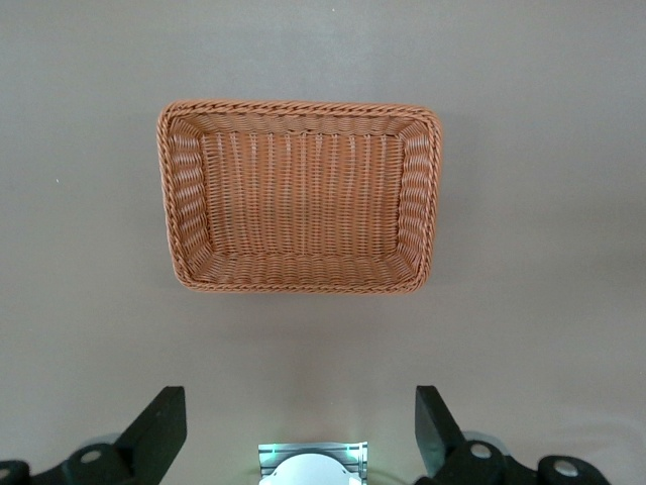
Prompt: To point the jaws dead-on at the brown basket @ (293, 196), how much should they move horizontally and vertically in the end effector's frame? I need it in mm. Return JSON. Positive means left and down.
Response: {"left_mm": 36, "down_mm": -98}

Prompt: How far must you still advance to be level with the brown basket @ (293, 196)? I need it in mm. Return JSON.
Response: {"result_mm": 392}

